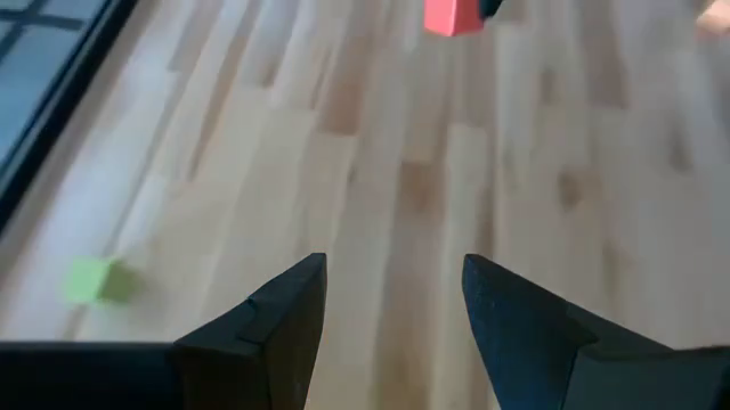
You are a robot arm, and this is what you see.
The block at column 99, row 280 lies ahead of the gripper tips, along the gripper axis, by 5 inches.
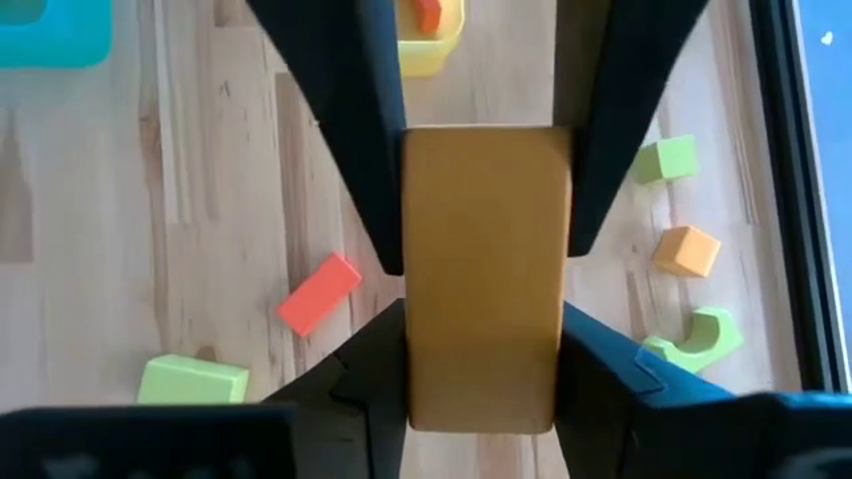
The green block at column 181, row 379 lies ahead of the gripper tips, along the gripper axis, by 6 inches.
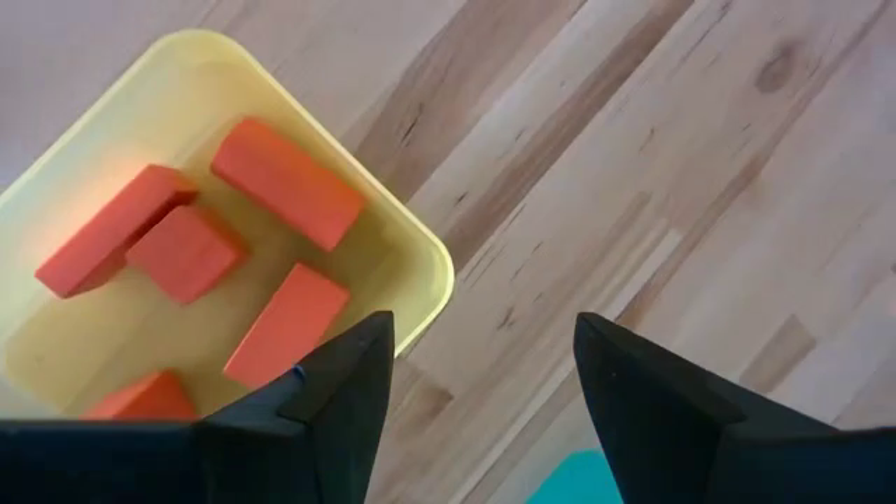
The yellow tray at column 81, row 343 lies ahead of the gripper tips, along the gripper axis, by 3 inches.
